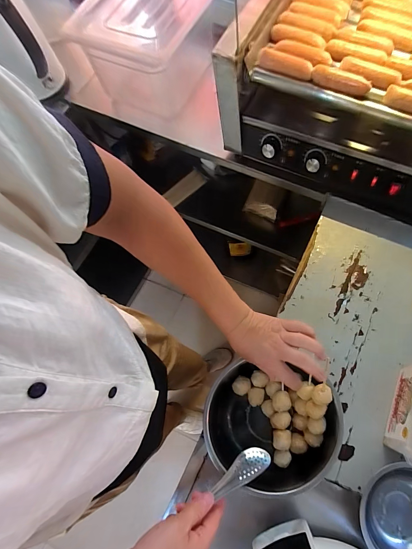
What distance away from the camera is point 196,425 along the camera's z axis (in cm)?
113.6

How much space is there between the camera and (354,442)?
0.42 metres

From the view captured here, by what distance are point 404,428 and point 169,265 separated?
0.45m

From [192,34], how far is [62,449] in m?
1.12

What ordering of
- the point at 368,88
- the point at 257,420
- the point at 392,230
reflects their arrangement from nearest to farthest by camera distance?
the point at 257,420 < the point at 368,88 < the point at 392,230

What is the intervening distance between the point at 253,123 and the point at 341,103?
0.18 meters

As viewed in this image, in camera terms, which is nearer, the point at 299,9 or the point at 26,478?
the point at 26,478

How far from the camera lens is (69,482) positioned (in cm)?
23.1

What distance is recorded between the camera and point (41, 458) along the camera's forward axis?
215 millimetres

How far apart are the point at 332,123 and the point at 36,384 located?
0.72 meters

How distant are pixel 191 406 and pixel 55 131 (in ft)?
3.88

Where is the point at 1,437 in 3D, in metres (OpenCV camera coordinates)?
(-0.138, 0.117, 0.199)

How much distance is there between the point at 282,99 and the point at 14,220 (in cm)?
59.6

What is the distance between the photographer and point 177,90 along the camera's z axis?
0.86 metres

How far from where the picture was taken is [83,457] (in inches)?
9.71

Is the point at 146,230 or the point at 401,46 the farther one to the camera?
the point at 401,46

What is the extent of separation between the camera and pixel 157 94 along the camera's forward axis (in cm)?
87.4

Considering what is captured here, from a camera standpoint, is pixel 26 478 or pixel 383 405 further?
pixel 383 405

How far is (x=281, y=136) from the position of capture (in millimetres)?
661

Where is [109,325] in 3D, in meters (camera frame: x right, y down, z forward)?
(-0.097, 0.060, 0.307)

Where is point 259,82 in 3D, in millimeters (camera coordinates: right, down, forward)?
(121, -368, 631)

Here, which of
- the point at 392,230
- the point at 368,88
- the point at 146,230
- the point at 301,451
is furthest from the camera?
the point at 392,230

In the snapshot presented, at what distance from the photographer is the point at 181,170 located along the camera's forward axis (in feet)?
4.43
